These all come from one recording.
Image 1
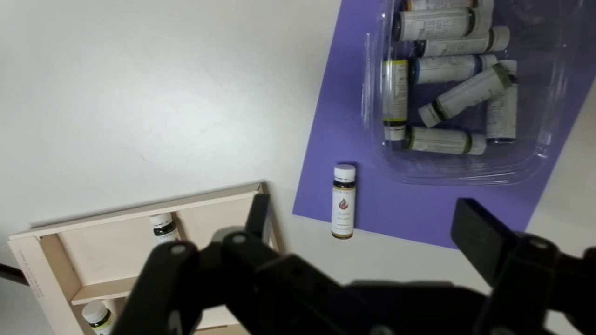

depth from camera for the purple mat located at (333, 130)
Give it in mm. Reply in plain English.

Around 357 mm.

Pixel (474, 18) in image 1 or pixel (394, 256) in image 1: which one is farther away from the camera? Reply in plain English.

Pixel (394, 256) in image 1 is further.

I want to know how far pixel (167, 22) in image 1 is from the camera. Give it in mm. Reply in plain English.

That's 331 mm.

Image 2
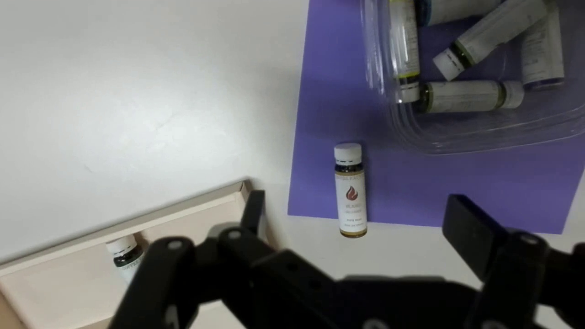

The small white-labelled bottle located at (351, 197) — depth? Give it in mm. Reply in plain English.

About 272 mm.

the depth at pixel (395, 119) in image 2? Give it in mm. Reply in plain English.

Roughly 279 mm.

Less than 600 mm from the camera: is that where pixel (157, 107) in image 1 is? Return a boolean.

True

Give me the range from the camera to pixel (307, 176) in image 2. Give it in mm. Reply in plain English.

About 291 mm.

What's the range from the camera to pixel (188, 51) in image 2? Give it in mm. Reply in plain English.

Depth: 261 mm.

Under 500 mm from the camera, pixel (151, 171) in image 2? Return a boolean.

True

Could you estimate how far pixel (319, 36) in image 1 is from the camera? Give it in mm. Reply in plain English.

It's roughly 332 mm from the lens.

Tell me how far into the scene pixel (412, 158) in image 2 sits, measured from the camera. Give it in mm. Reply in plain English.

The depth is 290 mm.

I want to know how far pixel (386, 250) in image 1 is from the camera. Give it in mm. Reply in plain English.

Somewhere near 397 mm.

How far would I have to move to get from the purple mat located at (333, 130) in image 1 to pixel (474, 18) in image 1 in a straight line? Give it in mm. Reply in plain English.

Roughly 158 mm.

